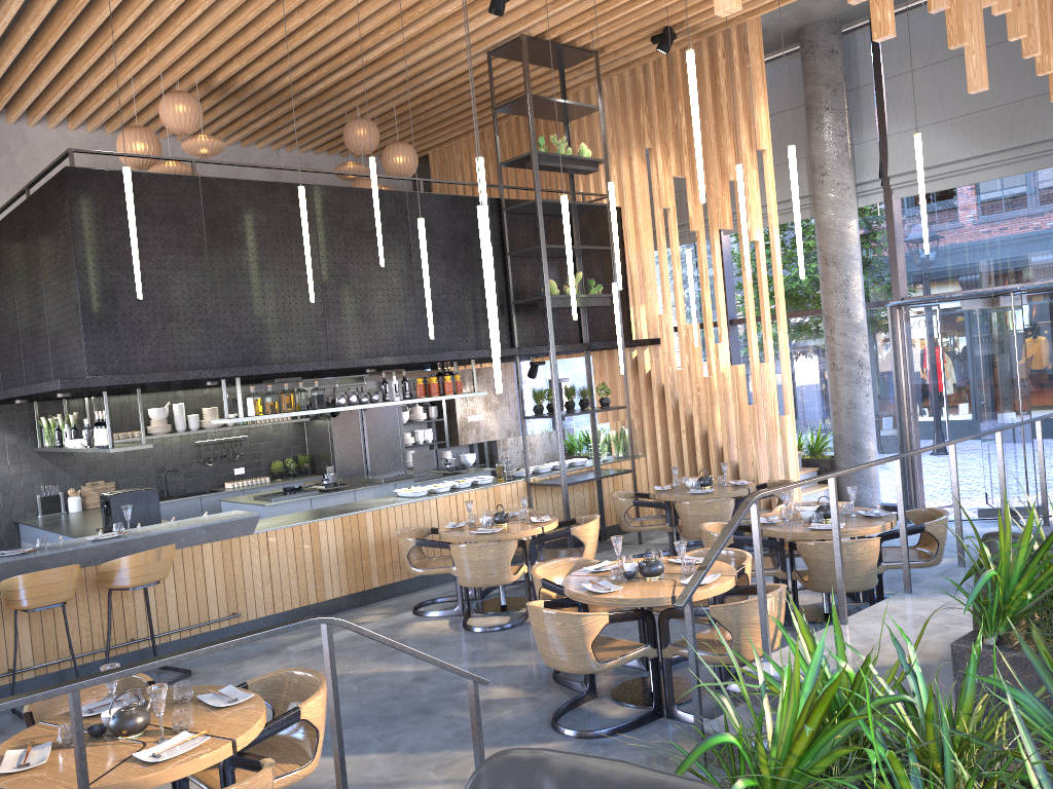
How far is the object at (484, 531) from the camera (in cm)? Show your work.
Opposite edges: (470, 531), (501, 530)
Physical size ≈ 27.3 cm
Size in pixels = sqrt((501 - 470)^2 + (531 - 530)^2) = 31 px
Focal length ≈ 910 px
Depth = focal length * physical size / size in pixels = 910 * 27.3 / 31 = 801.4 cm
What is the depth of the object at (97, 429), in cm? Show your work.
Opposite edges: (97, 410), (96, 448)
Physical size ≈ 38.5 cm
Size in pixels = sqrt((97 - 96)^2 + (448 - 410)^2) = 38 px
Depth = focal length * physical size / size in pixels = 910 * 38.5 / 38 = 922.0 cm
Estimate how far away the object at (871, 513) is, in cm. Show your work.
Opposite edges: (856, 513), (891, 513)
Physical size ≈ 27.5 cm
Size in pixels = 891 - 856 = 35 px
Depth = focal length * physical size / size in pixels = 910 * 27.5 / 35 = 715.0 cm
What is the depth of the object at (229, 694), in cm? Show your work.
Opposite edges: (197, 698), (254, 694)
Physical size ≈ 26.1 cm
Size in pixels = sqrt((254 - 197)^2 + (698 - 694)^2) = 57 px
Depth = focal length * physical size / size in pixels = 910 * 26.1 / 57 = 416.7 cm
